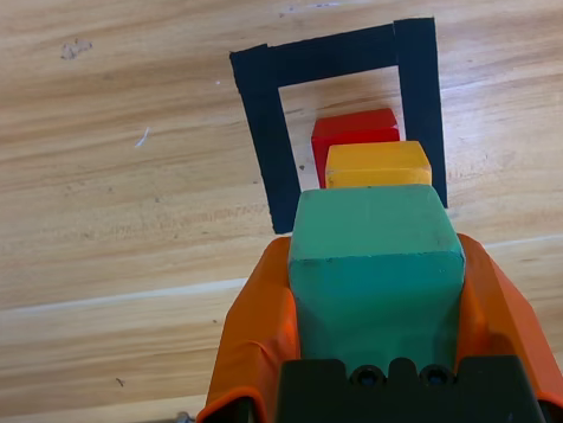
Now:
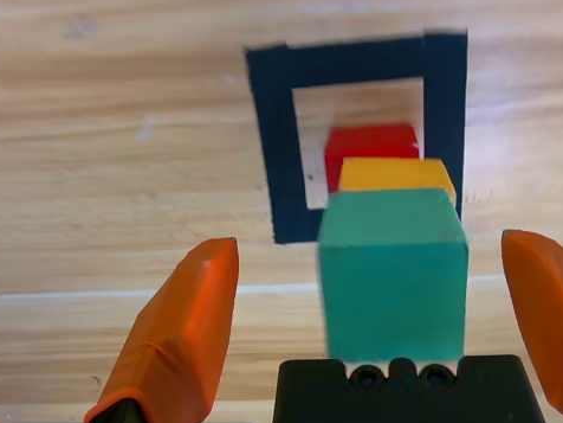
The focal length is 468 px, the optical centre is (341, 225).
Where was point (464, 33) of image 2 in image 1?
[431, 19]
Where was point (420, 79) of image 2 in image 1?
[395, 67]
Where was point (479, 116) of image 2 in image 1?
[453, 95]
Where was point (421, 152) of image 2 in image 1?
[402, 133]
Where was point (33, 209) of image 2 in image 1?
[46, 223]
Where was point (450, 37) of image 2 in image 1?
[418, 22]
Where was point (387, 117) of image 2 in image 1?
[368, 105]
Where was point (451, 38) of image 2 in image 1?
[419, 23]
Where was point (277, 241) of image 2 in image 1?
[276, 231]
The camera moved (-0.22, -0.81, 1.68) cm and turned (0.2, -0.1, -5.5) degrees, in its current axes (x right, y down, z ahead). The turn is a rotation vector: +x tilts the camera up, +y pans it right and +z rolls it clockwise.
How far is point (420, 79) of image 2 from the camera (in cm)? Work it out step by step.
Match in image 1: (395, 67)
Lens distortion: small
Corrected for the turn = (395, 67) rotated by (-0.2, 0.1, 5.5) degrees = (411, 75)
Shift in x = 411 − 420 = -9 px, too small to triangulate
Depth ≈ 21.8 cm
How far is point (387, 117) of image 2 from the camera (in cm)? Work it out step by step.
Match in image 1: (368, 105)
Lens distortion: small
Corrected for the turn = (368, 105) rotated by (-0.2, 0.1, 5.5) degrees = (380, 110)
Shift in x = 380 − 387 = -7 px, too small to triangulate
Depth ≈ 22.7 cm
